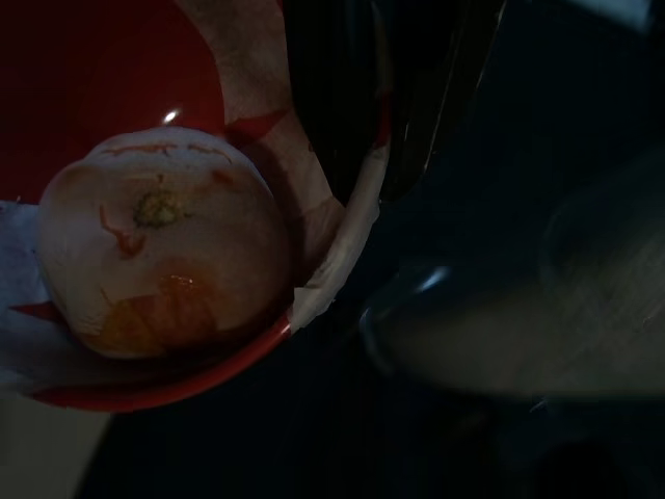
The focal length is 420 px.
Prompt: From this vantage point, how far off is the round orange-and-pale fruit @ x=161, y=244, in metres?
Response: It's about 0.109 metres away.

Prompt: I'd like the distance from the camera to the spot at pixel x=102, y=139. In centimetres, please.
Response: Maybe 13.5 centimetres.

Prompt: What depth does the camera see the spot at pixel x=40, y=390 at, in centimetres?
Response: Maybe 8.3 centimetres.

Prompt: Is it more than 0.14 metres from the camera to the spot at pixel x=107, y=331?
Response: No.

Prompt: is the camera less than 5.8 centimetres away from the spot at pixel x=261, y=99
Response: No.

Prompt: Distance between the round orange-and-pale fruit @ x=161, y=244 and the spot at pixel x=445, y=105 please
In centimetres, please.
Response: Roughly 7.8 centimetres in a straight line.

